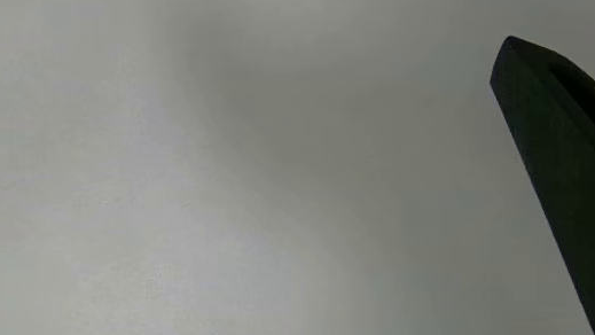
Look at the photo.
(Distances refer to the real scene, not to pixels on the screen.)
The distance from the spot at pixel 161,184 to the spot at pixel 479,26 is 5 in.
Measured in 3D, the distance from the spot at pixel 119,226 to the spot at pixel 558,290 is 6 in.
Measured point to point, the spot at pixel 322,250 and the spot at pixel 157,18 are 4 in apart.
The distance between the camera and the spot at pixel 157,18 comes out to 10 in.
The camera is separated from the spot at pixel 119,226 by 10 in.
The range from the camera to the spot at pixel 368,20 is 10 in.
